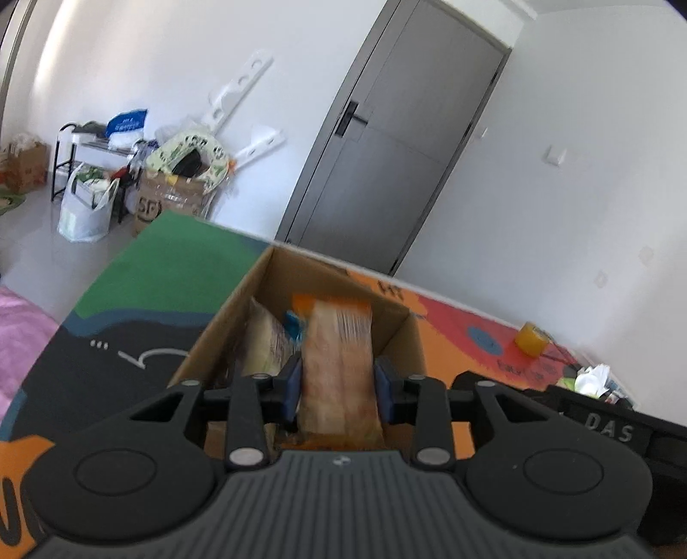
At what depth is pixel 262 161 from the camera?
1721mm

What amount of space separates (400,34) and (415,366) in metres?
1.949

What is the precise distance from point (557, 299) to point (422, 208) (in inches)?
48.12

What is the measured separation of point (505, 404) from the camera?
0.281 feet

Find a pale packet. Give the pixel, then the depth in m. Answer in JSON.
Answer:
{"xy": [262, 344], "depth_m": 0.224}

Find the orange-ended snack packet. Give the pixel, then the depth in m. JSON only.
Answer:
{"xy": [337, 366], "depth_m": 0.138}

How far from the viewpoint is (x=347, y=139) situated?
1.733 meters

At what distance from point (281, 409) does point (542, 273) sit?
1275 mm

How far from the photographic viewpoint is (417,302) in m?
0.600

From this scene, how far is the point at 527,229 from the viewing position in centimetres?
120.5

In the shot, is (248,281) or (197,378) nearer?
(197,378)

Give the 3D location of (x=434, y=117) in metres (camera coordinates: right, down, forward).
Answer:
(0.580, -1.049, 1.714)

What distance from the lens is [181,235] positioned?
1.427ft

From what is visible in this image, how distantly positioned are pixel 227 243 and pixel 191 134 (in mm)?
1157

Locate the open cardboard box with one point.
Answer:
(241, 302)

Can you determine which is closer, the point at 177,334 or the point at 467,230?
the point at 177,334

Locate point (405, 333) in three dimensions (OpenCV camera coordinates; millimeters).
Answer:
(61, 43, 295)

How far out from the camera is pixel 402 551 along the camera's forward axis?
0.036 meters

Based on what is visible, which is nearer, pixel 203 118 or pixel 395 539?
pixel 395 539

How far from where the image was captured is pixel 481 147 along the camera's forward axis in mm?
1632
